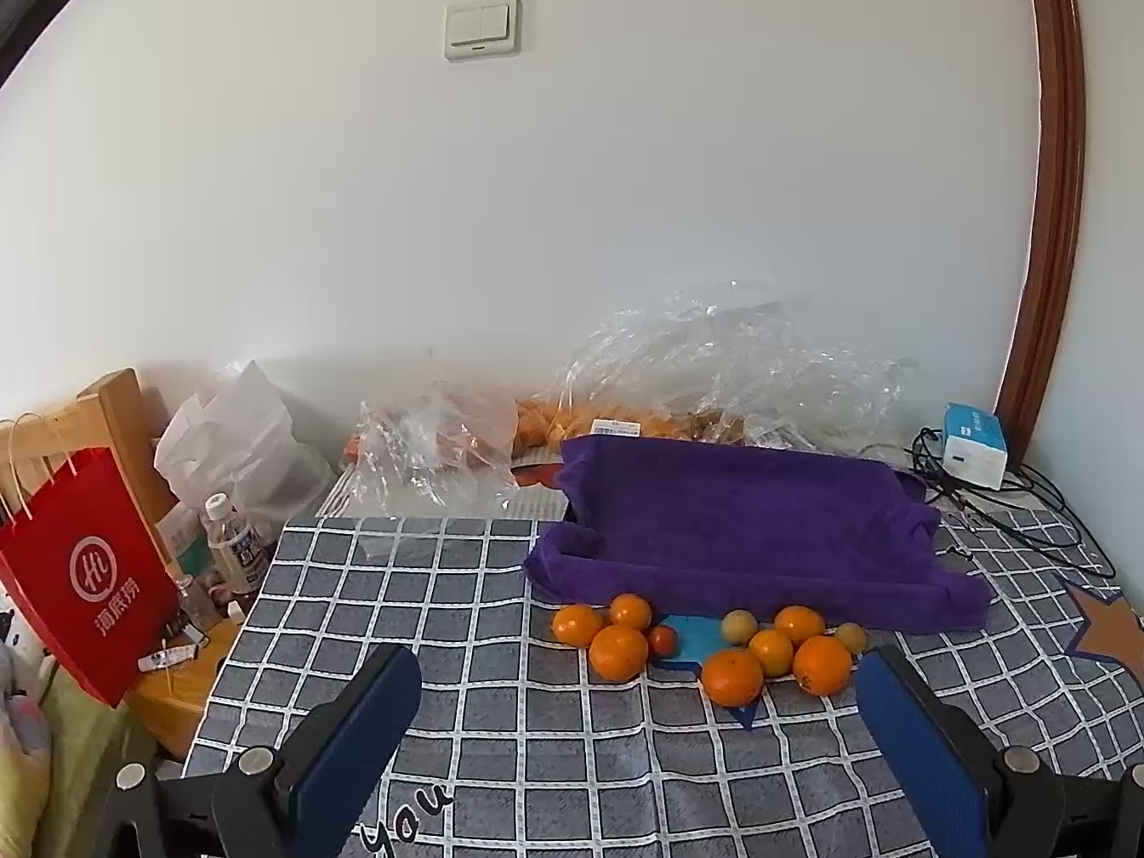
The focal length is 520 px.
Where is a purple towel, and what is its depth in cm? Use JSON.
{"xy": [697, 527], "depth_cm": 48.5}
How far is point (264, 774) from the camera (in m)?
0.057
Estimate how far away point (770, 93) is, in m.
0.476
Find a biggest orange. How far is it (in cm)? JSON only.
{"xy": [731, 678], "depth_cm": 32.2}
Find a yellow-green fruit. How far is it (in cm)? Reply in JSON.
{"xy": [735, 627], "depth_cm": 36.8}
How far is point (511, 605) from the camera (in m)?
0.391
